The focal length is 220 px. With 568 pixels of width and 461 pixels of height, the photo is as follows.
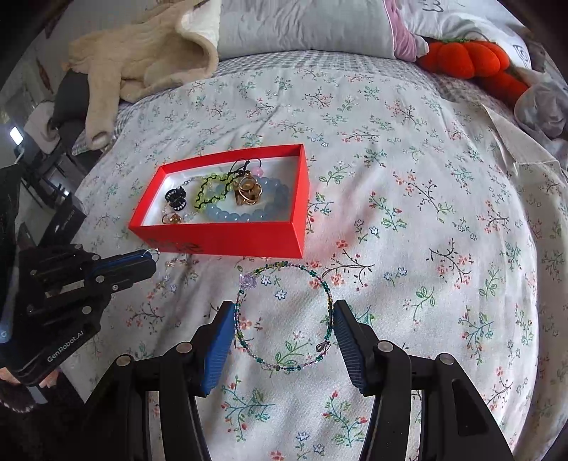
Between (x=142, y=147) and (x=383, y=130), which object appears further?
(x=142, y=147)

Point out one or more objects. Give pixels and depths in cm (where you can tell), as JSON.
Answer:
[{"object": "red box", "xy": [227, 238], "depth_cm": 18.0}, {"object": "blue bead bracelet", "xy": [245, 217]}, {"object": "thin multicoloured beaded bracelet", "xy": [284, 316]}]

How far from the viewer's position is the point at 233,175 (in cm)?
20.2

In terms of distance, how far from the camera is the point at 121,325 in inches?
7.65

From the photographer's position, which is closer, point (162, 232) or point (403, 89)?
point (162, 232)

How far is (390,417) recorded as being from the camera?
40mm

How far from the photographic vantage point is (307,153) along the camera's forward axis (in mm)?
257

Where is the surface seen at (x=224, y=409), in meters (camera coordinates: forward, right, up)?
(0.136, -0.048, -0.128)

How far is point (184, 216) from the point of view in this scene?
0.204 meters

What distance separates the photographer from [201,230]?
17.2 centimetres

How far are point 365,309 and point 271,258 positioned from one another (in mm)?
95

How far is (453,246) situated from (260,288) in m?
0.197

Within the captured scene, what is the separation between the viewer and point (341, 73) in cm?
32.0

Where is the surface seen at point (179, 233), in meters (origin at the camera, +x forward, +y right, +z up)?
(0.183, -0.096, 0.014)

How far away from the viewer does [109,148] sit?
1.759 feet

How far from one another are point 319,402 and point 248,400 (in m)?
0.055

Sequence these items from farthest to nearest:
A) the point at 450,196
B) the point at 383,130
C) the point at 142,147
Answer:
the point at 142,147, the point at 383,130, the point at 450,196

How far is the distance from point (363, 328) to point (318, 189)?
0.577ft
